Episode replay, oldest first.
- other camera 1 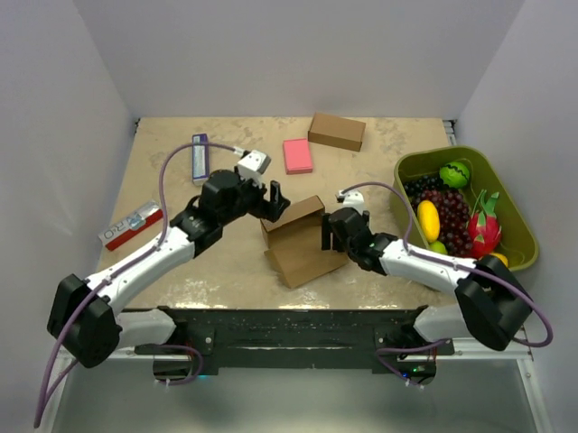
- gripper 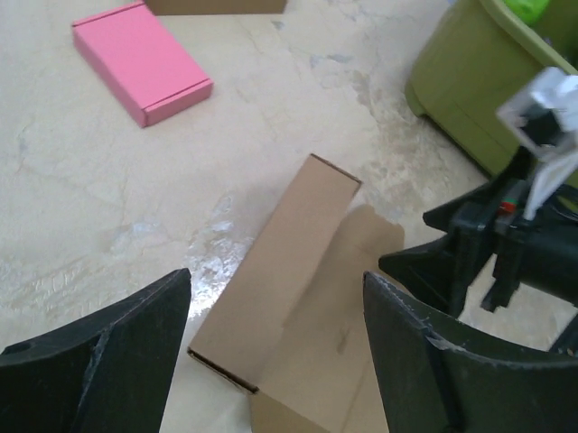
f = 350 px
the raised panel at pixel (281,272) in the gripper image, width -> 0.049 m
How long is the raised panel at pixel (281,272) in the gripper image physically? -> 0.176 m
